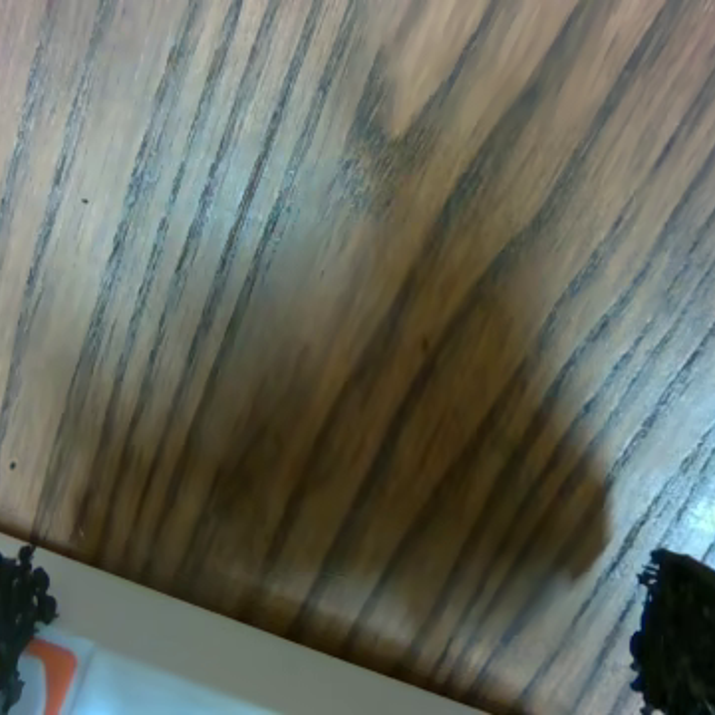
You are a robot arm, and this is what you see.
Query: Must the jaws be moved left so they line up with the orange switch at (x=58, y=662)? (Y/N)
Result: Y
